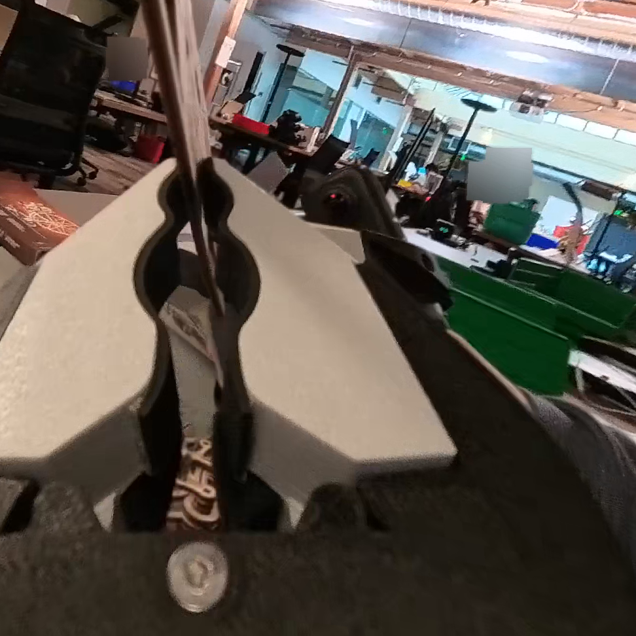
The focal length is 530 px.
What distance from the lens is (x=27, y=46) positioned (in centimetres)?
168.7

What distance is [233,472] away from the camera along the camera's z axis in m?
0.256

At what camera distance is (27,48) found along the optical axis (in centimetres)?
168.8

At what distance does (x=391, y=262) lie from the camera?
21.5 centimetres

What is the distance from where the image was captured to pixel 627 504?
12.66 inches

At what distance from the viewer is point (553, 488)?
0.243ft

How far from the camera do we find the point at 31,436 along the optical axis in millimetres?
64

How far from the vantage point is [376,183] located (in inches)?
11.76
